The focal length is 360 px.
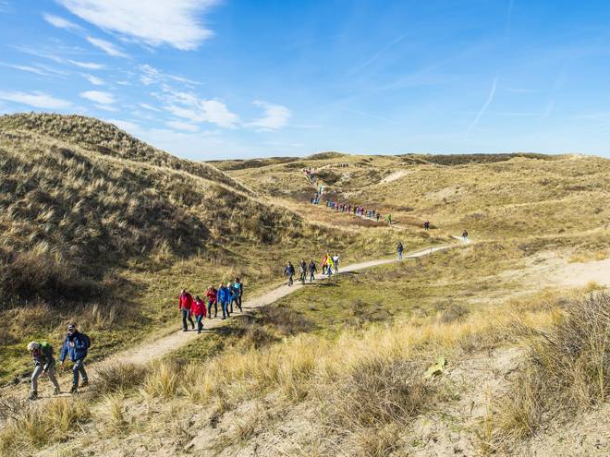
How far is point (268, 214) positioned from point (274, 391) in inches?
1172

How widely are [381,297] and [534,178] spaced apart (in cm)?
5865

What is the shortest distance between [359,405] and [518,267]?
75.4 feet

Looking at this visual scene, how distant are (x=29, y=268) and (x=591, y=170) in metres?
98.1

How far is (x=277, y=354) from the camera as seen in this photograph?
27.9 feet

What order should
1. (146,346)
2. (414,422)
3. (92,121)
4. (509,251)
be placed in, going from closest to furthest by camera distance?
(414,422), (146,346), (509,251), (92,121)

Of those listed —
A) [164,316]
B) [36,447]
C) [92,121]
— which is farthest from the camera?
[92,121]

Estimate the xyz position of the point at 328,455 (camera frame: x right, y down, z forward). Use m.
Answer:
(0.29, 2.89, 4.54)

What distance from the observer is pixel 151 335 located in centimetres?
1356

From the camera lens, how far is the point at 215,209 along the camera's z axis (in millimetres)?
32752

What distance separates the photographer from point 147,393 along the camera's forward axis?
24.2 ft

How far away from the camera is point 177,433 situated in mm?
5906

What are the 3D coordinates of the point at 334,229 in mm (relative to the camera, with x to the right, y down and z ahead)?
(3022, 109, 37572)

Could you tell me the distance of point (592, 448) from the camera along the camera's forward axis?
3.68m

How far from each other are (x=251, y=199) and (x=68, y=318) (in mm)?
25504

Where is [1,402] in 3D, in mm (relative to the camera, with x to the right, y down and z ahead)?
(-6717, 3864, 7620)

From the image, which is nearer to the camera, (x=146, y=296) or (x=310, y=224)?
(x=146, y=296)

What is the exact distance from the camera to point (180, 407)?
6.74 meters

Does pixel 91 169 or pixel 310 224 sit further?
pixel 310 224

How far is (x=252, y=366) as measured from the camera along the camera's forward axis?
7744 mm

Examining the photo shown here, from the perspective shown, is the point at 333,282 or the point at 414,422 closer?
the point at 414,422

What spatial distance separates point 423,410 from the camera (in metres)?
5.08

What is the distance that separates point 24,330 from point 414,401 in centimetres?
1342
